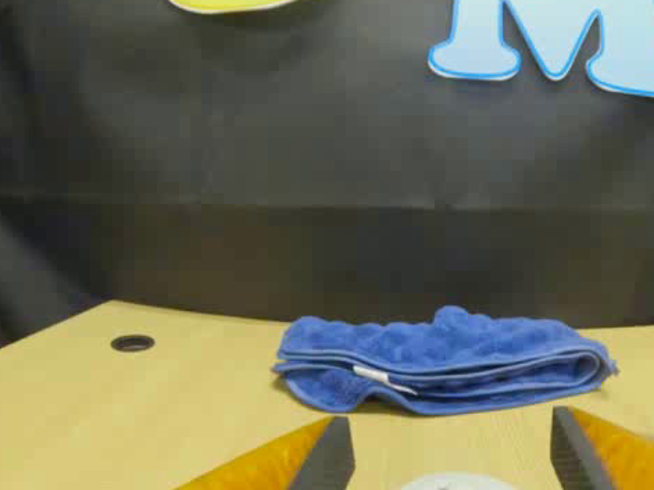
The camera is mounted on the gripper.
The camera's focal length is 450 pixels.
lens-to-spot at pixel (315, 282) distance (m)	0.61
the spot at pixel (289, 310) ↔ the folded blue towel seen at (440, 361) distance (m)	0.26
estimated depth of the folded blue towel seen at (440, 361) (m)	0.42
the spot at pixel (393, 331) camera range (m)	0.49
